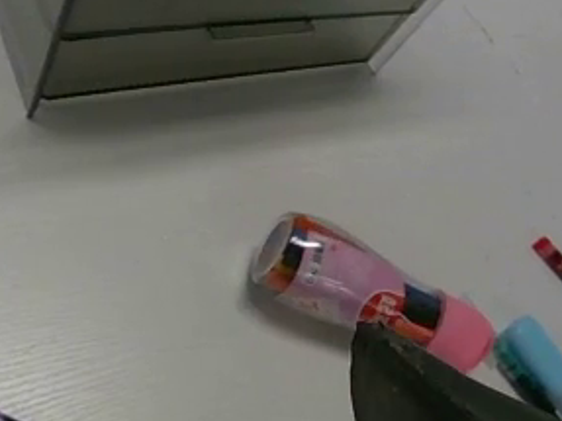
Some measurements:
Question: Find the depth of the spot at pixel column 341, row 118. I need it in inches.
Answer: Close to 20.0 in.

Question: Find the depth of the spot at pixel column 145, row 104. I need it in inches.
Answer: Close to 17.4 in.

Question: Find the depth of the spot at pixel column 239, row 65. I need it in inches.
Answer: Close to 18.6 in.

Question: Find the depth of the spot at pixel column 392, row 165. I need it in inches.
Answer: Close to 20.0 in.

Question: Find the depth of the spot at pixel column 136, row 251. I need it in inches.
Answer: Close to 15.4 in.

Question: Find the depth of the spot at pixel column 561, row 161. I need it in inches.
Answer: Close to 23.3 in.

